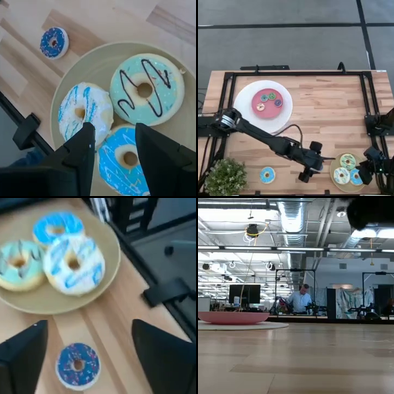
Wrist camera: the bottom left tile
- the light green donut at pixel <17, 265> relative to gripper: 9.5 cm to the left, 1.3 cm up, 16.1 cm forward
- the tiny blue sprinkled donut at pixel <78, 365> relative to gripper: 0.7 cm to the left, 7.8 cm down, 5.7 cm forward
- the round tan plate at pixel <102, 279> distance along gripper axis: 13.3 cm
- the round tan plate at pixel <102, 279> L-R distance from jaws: 2.6 cm to the right
